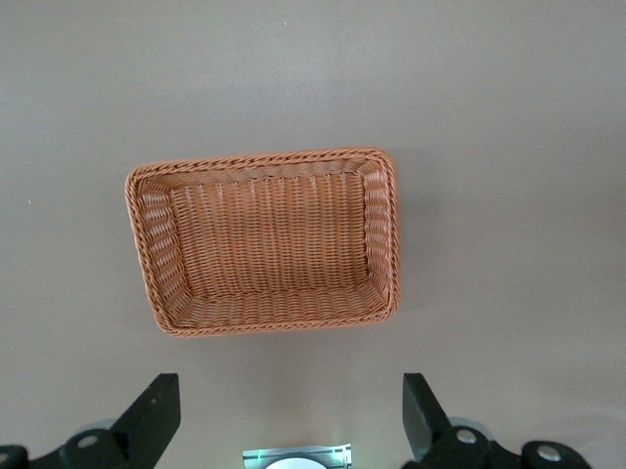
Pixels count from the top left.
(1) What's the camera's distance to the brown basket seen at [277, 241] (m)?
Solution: About 0.554 metres.
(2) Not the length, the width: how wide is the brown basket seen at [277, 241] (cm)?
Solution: About 23.7 centimetres.
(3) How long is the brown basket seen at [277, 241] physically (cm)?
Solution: About 33.8 centimetres.
